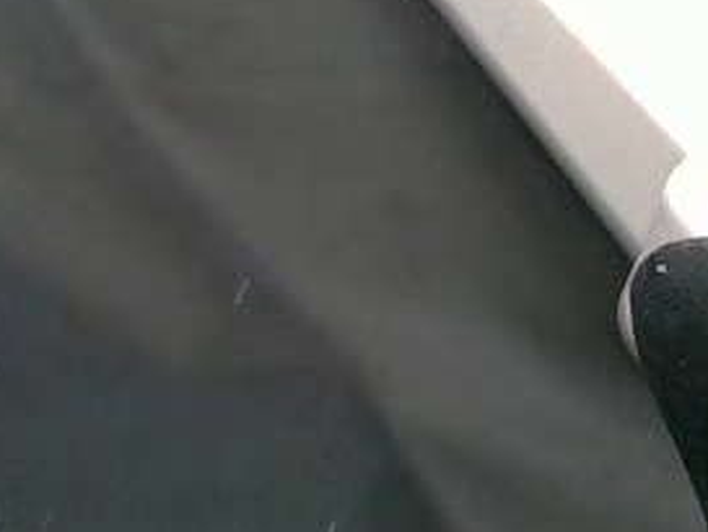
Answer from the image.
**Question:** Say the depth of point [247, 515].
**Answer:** 0.168 m

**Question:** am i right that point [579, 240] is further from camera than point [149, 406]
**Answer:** yep

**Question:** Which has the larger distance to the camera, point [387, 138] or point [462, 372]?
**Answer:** point [387, 138]

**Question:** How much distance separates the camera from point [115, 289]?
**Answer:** 0.201 m

